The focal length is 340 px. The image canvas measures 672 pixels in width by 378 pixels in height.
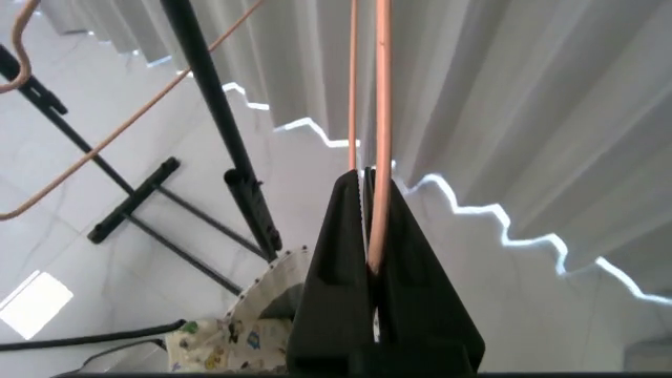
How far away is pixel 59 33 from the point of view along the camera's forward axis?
1797mm

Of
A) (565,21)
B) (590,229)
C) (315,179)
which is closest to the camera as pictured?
(565,21)

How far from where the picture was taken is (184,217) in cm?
125.3

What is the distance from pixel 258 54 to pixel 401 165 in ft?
2.097

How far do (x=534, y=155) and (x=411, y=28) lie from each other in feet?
1.607

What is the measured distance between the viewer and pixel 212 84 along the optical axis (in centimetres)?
32.9

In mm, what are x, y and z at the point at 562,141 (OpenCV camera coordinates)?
(587, -125, 856)

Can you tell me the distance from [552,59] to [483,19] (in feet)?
0.554

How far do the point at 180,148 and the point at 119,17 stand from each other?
717 mm

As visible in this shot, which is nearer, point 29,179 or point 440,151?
point 440,151

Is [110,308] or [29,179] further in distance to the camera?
[29,179]

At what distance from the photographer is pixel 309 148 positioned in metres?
1.405

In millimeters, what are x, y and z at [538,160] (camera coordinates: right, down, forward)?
(576, -84, 942)

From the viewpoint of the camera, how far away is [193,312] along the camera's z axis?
1.084m

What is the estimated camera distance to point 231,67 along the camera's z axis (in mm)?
1437

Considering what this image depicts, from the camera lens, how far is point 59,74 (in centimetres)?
164.6

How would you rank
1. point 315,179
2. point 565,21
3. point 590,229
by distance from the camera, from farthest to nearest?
1. point 315,179
2. point 590,229
3. point 565,21

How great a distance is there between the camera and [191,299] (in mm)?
1104

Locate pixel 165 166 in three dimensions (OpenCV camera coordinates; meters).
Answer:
(-0.662, -0.094, 1.333)

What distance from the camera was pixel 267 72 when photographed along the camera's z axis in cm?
122.7

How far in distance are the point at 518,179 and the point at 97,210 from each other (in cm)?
148.9

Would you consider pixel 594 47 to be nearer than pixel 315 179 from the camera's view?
Yes

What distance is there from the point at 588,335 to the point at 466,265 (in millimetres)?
416
